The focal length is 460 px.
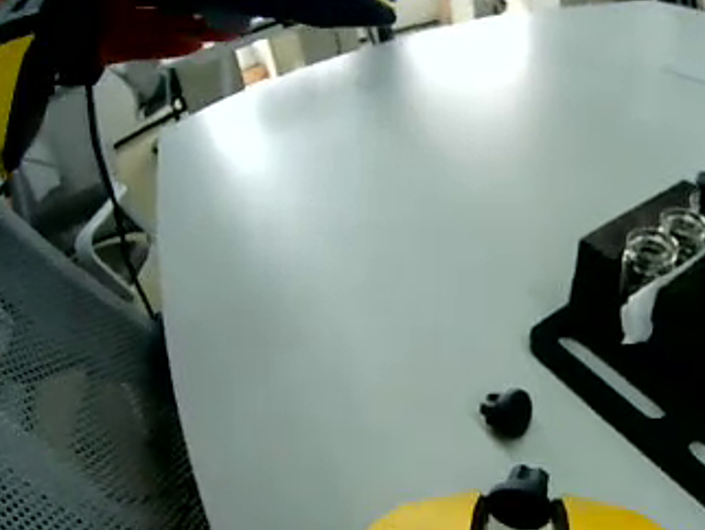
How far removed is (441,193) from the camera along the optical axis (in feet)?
0.99

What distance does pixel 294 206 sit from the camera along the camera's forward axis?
339mm

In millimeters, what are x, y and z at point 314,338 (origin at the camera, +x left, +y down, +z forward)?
(20, 35, 228)

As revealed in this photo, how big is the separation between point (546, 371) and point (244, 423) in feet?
0.44

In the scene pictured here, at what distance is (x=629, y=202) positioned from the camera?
0.801 feet

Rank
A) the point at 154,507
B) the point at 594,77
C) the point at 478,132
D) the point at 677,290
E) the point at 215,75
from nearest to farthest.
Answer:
1. the point at 677,290
2. the point at 154,507
3. the point at 478,132
4. the point at 594,77
5. the point at 215,75

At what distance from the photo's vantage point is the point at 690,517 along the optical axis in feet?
0.35

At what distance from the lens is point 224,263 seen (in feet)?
1.00

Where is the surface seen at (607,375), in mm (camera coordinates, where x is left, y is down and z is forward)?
(-99, 45, 160)

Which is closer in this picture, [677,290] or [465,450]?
[677,290]

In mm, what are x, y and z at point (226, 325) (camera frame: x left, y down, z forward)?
(73, 32, 255)

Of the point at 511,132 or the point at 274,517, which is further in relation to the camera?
the point at 511,132

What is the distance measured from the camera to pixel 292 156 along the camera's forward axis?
0.42 metres

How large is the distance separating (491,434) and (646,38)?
708mm

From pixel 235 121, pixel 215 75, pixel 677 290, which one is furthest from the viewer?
pixel 215 75

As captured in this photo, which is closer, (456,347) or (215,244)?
(456,347)

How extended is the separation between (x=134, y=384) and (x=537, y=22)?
824mm

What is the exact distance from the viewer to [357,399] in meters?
0.19

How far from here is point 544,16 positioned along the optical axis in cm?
75.7

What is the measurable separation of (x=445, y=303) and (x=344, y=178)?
0.17 m

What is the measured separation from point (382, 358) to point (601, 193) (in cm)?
17.4

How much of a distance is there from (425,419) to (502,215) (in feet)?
0.46

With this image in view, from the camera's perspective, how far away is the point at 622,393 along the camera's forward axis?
0.15 meters
